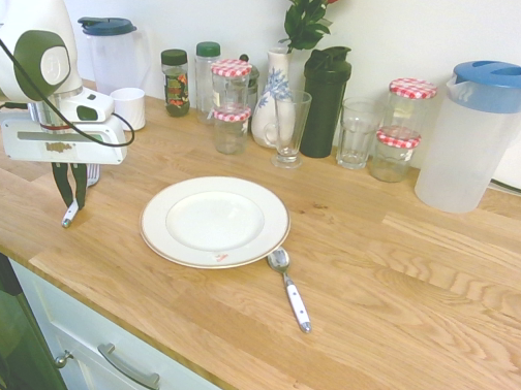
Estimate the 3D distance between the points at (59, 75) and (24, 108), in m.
0.14
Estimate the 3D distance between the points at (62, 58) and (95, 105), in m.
0.09
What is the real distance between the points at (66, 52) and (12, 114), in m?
0.17
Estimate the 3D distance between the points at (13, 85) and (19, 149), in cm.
20.1
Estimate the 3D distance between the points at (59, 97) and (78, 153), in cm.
9.9
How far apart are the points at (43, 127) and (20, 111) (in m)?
0.05
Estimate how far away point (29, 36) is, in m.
0.49
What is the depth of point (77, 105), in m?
0.61
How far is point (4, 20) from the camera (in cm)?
50.1
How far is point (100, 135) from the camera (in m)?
0.65
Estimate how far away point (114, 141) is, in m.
0.65
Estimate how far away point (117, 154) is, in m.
0.67
